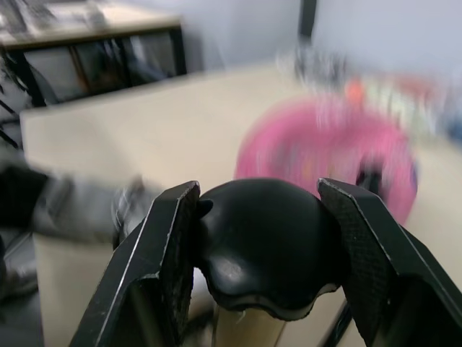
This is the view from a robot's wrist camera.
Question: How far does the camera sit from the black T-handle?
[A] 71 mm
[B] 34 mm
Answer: [A] 71 mm

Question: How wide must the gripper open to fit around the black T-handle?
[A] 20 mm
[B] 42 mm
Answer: [B] 42 mm

